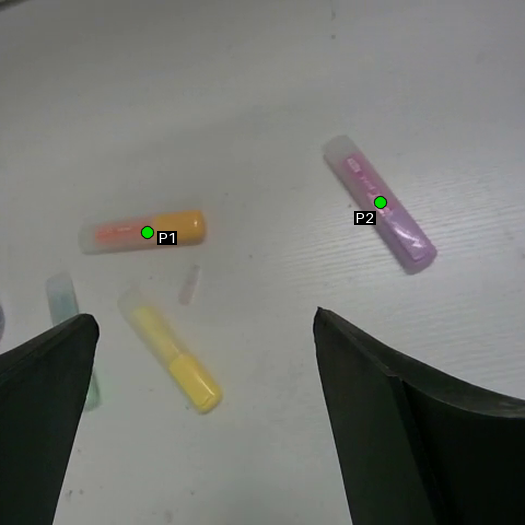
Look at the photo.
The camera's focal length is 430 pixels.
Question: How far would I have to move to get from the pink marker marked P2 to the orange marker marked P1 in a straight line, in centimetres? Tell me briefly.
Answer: Close to 18.6 cm.

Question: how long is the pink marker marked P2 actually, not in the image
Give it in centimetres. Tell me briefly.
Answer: Roughly 12.3 cm.

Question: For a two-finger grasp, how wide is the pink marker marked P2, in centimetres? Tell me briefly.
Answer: I'd say 2.5 cm.

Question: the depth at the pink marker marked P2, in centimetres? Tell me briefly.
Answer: Looks like 31.8 cm.

